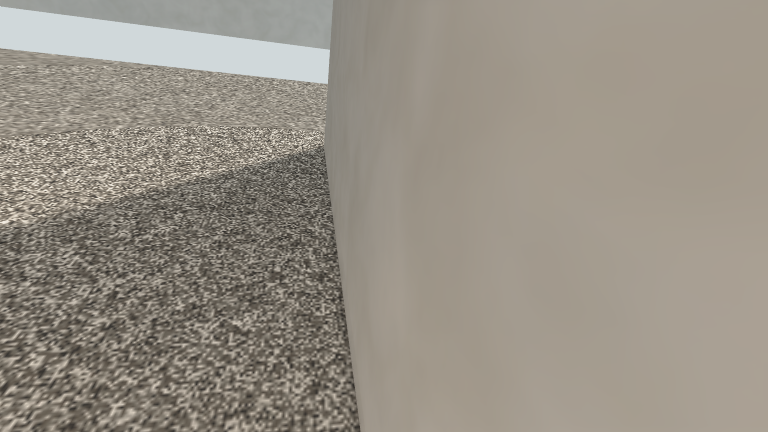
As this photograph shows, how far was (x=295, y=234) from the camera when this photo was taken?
206.4 cm

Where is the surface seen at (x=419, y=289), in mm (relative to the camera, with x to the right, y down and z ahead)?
(65, 135, 662)

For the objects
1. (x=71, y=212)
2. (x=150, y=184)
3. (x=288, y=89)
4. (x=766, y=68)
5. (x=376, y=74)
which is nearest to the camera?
(x=766, y=68)

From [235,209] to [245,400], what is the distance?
4.103 feet

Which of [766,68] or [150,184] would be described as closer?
[766,68]

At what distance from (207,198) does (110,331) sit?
3.405 ft

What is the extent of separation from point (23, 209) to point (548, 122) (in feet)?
8.463

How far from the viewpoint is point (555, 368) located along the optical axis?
0.314 metres

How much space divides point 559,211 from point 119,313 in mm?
1699

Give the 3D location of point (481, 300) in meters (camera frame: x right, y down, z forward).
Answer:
(0.119, 0.103, 0.441)

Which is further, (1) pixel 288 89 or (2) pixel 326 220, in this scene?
(1) pixel 288 89

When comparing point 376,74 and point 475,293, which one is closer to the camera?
point 475,293

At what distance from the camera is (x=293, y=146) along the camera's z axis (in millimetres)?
3154

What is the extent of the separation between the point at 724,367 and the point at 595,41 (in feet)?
0.766

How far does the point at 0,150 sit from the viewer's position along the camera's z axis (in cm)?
237.6

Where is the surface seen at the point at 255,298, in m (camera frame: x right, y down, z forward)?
(-0.573, 0.368, 1.613)

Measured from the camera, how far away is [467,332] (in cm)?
47.5

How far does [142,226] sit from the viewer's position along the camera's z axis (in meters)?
1.925

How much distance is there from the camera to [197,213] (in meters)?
2.098

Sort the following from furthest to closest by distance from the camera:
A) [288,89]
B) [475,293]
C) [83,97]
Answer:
1. [288,89]
2. [83,97]
3. [475,293]

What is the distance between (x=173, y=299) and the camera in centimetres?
154.1

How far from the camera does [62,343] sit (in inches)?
51.18

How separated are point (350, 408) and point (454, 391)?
2.889ft
